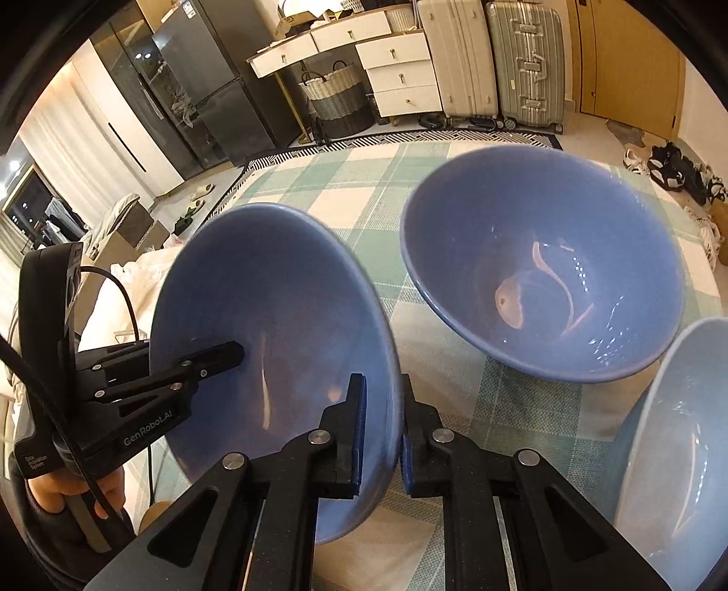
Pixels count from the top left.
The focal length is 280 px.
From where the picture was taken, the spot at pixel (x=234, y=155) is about 178 cm away.
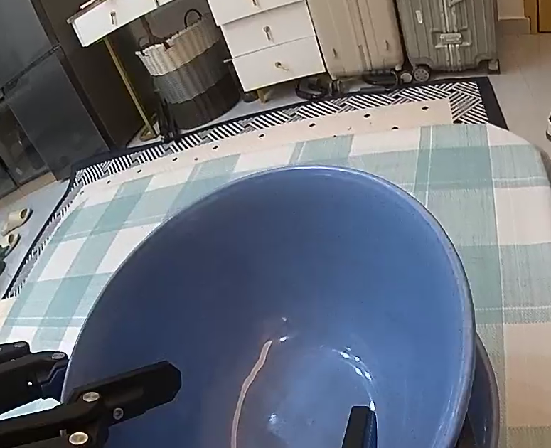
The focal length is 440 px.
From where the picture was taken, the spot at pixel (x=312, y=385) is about 19 cm away.
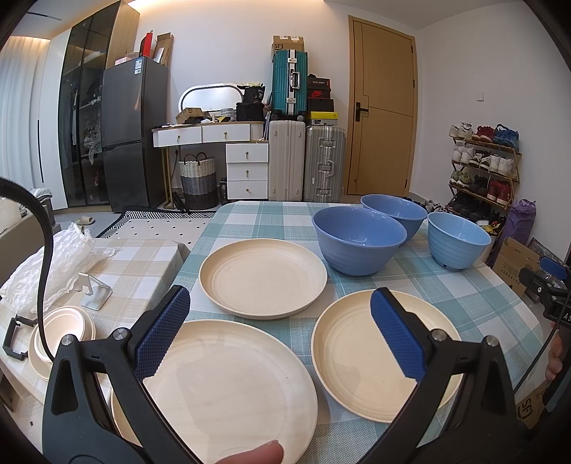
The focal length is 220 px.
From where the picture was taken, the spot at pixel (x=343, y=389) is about 17 cm away.
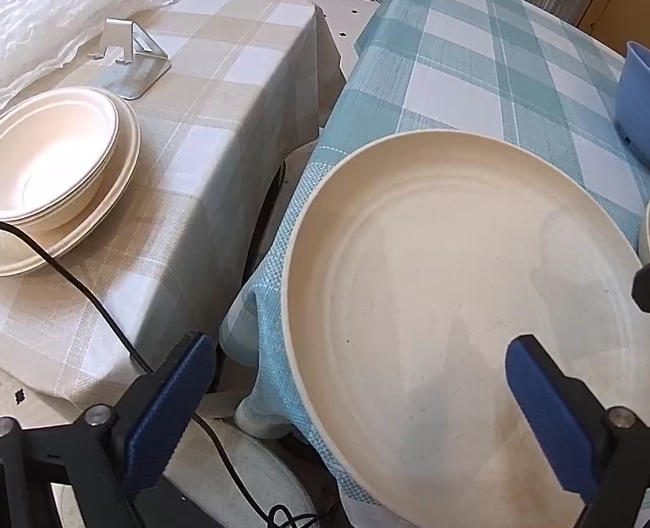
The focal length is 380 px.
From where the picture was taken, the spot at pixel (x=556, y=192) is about 22 cm away.
